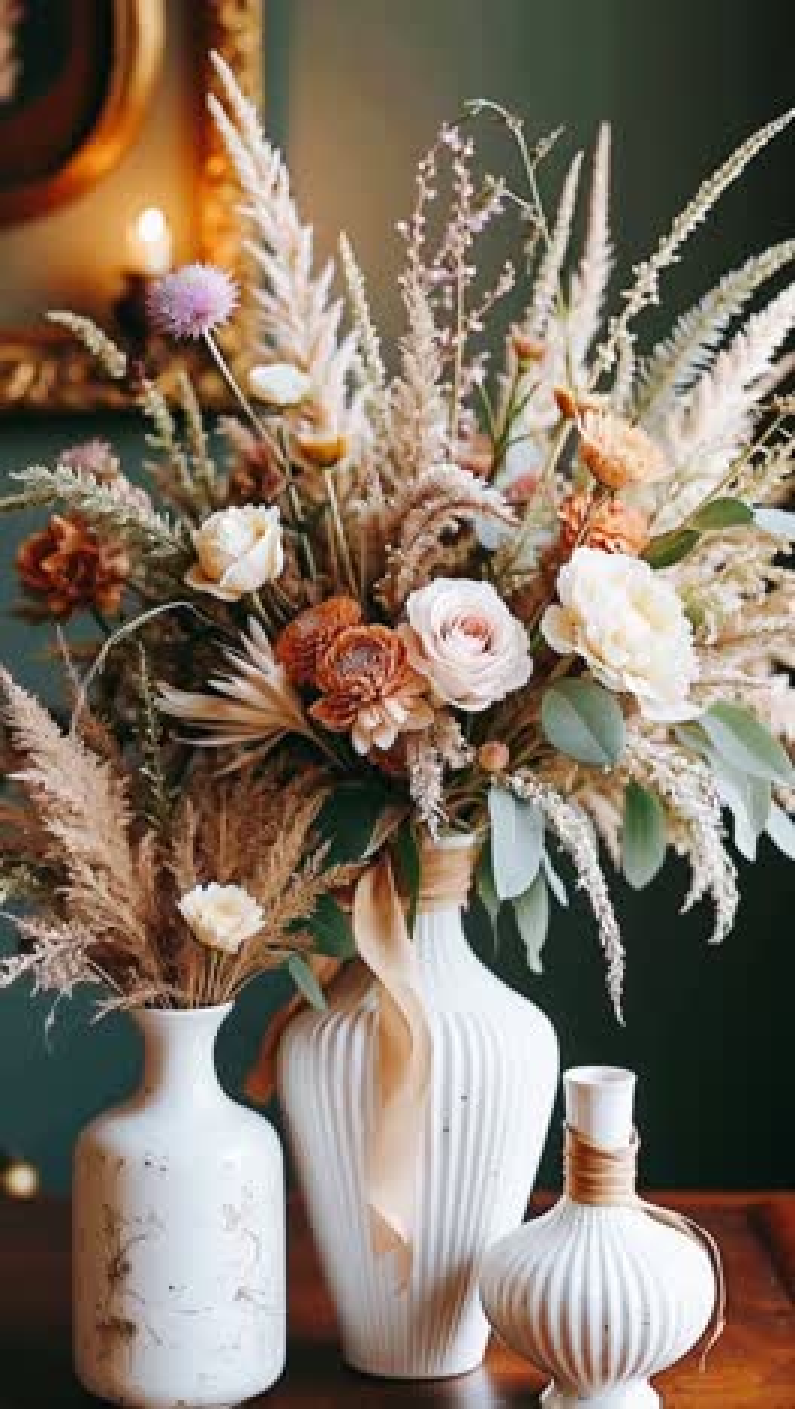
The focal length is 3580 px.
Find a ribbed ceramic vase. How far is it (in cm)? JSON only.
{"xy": [450, 1157], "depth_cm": 180.2}
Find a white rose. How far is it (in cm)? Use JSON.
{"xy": [624, 630], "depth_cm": 170.7}
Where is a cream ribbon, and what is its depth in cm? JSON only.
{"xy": [392, 1064], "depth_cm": 178.6}
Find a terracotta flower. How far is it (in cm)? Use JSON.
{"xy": [371, 687], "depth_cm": 172.3}
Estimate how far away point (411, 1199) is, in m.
1.801
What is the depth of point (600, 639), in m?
1.704
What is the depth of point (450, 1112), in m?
1.797
